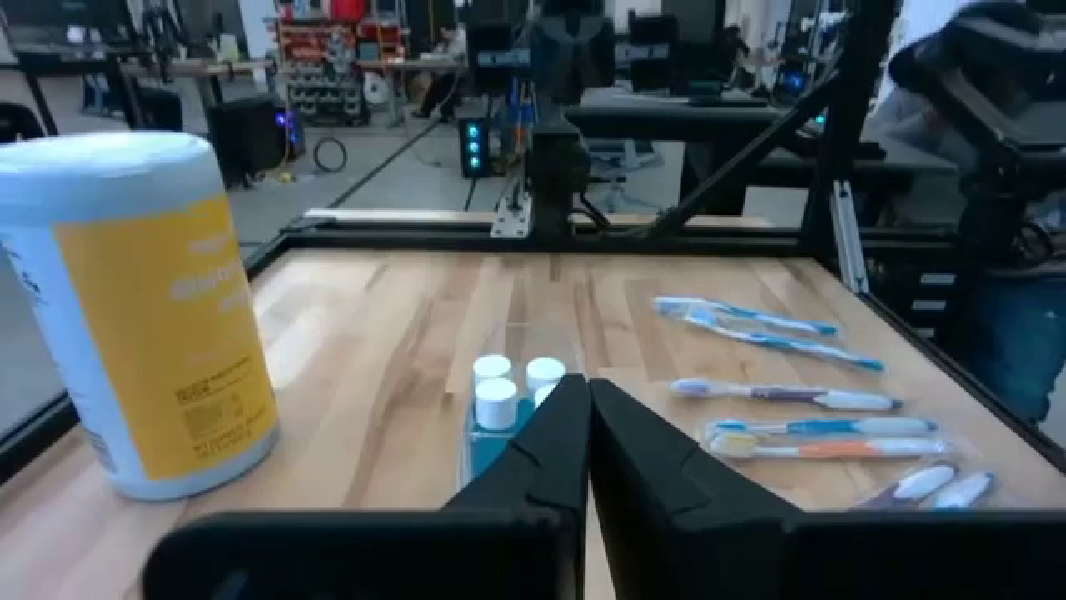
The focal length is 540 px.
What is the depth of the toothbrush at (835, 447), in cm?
41.3
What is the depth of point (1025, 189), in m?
0.675
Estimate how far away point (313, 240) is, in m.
0.745
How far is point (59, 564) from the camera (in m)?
0.320
